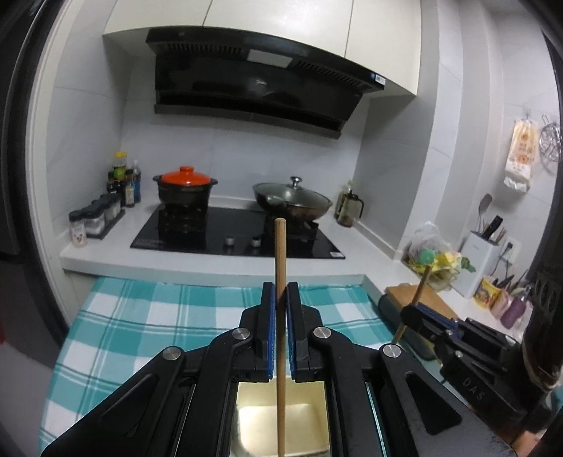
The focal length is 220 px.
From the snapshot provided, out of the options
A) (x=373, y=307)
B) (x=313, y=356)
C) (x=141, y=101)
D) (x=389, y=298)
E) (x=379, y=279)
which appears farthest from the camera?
(x=141, y=101)

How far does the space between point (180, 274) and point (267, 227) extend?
0.441 metres

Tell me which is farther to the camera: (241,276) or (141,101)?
(141,101)

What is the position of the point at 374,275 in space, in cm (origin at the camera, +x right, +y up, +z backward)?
(32.5, -16.2, -72.4)

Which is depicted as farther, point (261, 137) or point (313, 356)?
point (261, 137)

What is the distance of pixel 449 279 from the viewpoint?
712 mm

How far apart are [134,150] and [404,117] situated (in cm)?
125.7

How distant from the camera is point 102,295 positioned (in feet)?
1.424

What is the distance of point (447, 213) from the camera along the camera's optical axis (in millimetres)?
785

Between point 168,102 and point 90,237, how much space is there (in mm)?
614

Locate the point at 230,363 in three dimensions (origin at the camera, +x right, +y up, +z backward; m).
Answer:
(-0.017, -0.044, -0.062)

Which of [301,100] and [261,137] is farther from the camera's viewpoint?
[261,137]

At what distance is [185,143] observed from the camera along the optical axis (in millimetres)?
925

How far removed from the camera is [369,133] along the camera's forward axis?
105.7 cm

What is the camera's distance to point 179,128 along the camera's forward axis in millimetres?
889

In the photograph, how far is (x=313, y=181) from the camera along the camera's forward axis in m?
1.167

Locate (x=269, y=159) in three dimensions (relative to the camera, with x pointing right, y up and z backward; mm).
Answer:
(-58, 336, -1064)

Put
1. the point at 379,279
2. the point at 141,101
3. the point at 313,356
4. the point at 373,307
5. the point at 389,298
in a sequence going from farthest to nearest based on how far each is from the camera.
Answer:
the point at 141,101
the point at 379,279
the point at 373,307
the point at 389,298
the point at 313,356

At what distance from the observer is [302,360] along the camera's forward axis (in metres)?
0.068

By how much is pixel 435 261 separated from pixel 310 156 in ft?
2.532

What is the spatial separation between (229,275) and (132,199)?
2.081 feet

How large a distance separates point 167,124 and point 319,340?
109.0cm

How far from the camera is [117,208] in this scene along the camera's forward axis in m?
0.716
